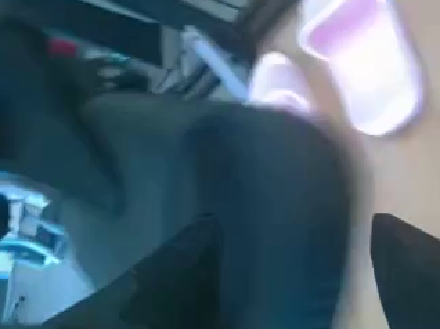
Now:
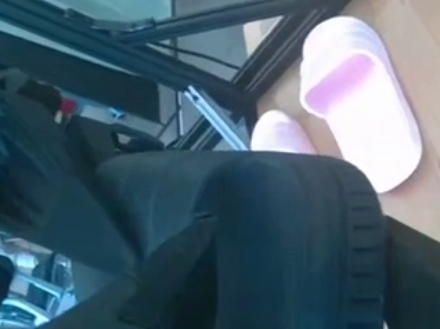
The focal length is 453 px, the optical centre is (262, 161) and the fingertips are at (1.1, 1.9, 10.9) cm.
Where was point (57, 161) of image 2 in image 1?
[41, 98]
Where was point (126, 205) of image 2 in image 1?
[109, 144]
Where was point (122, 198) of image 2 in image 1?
[105, 137]
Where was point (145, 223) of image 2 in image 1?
[127, 161]
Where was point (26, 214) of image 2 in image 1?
[11, 151]
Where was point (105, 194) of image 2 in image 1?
[89, 132]
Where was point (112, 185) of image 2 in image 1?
[96, 124]
